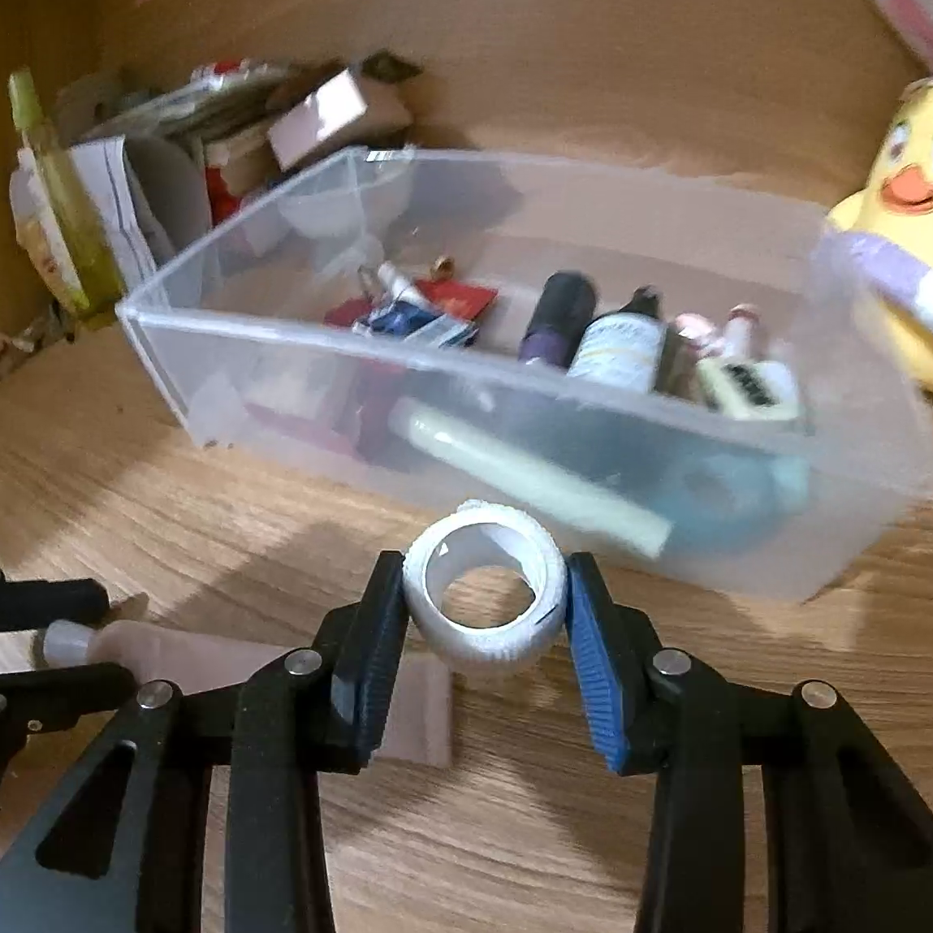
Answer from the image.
Q: In the wrist camera image, does the white tape roll need to be moved right or left to be at the yellow-green bottle?
a) right
b) left
A: b) left
Q: Is a gripper opening of 2 cm too small to fit around the white tape roll?
a) Yes
b) No
A: a) Yes
Q: To put the white tape roll at the yellow-green bottle, which way in the frame must it move? Choose up or down.
a) down
b) up
A: b) up
Q: Would you say the white tape roll is farther from the viewer than the yellow-green bottle, or closer to the viewer?
a) closer
b) farther
A: a) closer
